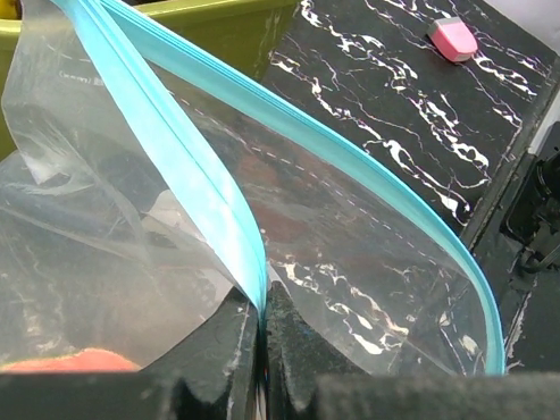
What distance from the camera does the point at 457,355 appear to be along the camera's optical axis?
0.386 m

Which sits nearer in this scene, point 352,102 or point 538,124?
point 352,102

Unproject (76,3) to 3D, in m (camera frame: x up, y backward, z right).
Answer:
(0.058, -0.139, -0.057)

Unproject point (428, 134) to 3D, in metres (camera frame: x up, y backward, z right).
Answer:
(0.079, -0.522, 0.156)

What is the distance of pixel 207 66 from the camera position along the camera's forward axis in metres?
0.149

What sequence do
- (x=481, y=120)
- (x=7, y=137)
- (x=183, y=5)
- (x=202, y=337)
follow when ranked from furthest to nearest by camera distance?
(x=481, y=120) → (x=7, y=137) → (x=183, y=5) → (x=202, y=337)

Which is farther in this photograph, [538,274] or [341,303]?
[538,274]

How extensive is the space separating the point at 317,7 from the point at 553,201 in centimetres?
33.1

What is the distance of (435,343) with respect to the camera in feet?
1.271

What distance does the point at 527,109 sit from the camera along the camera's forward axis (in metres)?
0.597

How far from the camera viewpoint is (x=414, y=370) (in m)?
0.379

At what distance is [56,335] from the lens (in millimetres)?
315

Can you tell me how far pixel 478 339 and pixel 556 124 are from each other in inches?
12.58

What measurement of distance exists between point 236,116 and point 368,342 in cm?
26.1

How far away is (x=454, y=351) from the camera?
38.7 centimetres

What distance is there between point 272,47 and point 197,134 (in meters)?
0.262

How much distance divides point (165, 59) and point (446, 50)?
20.46 inches

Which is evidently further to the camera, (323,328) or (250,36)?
(323,328)

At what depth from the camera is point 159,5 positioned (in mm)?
256

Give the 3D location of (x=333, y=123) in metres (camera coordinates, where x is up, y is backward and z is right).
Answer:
(0.085, -0.490, 0.052)

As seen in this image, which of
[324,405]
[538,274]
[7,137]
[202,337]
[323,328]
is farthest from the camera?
[538,274]

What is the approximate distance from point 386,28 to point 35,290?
0.476m

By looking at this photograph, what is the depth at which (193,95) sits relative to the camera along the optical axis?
0.158 meters
